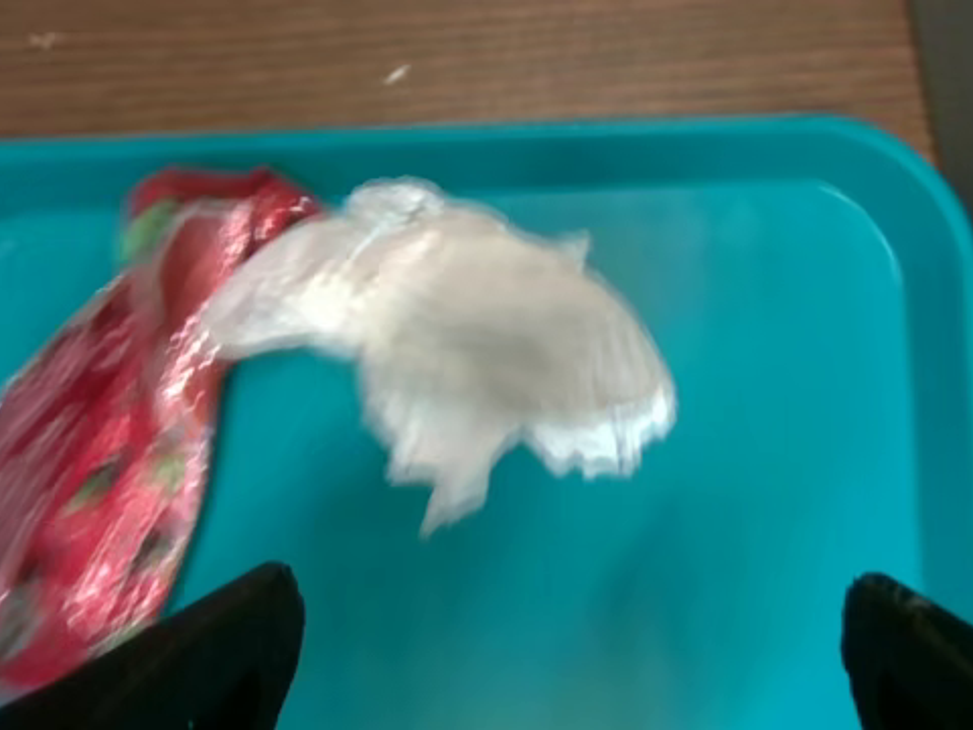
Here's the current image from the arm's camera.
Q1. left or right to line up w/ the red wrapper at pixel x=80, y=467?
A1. Left

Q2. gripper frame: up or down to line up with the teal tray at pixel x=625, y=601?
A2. Down

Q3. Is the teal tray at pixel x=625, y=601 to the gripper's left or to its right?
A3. Right

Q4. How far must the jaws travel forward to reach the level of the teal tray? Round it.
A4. 7 centimeters

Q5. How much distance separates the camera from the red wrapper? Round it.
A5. 15 centimeters

